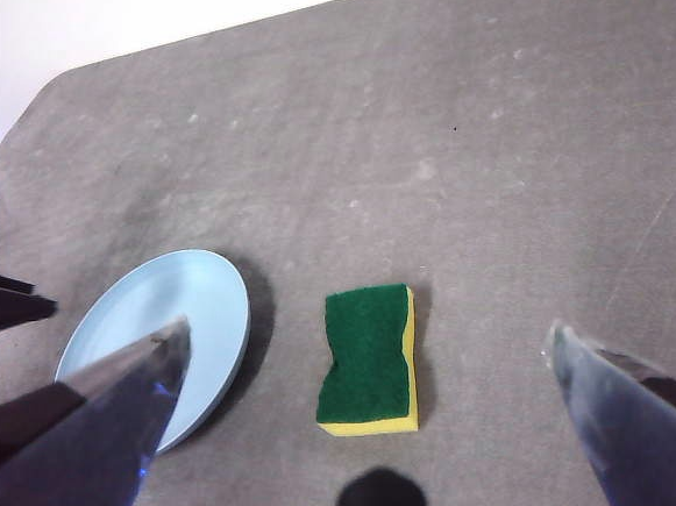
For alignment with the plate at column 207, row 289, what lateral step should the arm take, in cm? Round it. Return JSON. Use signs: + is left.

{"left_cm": 16}

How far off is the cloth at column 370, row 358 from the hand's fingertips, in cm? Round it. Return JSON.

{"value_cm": 24}

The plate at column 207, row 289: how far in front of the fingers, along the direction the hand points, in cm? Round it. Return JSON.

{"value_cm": 33}

